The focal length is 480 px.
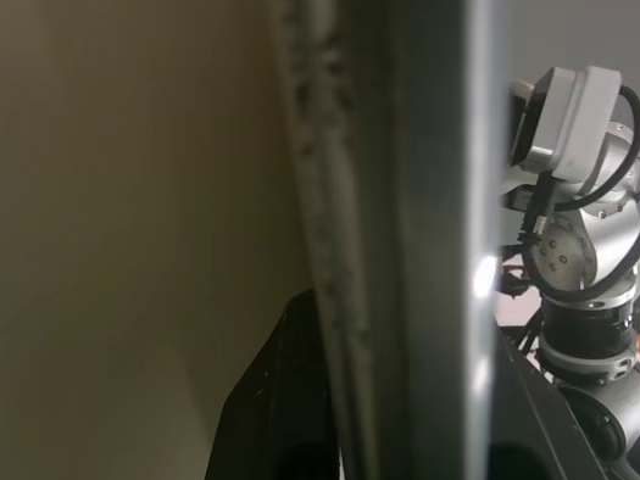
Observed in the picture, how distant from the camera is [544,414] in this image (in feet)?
0.21

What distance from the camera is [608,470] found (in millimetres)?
325

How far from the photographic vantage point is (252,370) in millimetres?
69

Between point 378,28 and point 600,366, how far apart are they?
33.1 centimetres

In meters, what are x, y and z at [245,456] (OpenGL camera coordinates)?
(-0.009, -0.028, -0.061)

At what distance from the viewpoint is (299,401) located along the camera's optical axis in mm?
65

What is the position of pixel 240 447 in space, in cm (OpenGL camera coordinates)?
(-1.0, -2.7, -6.1)

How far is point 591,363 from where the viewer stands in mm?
304

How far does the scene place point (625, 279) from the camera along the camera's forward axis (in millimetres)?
276

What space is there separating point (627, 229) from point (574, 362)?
10.0 centimetres

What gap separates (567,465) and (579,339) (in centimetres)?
28.0

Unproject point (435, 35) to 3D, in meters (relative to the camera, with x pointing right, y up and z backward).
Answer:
(0.011, 0.019, -0.044)

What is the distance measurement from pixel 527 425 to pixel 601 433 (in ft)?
1.02

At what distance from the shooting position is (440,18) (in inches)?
1.73

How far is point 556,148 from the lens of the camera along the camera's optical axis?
0.21 m

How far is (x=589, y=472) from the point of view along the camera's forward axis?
2.32 inches
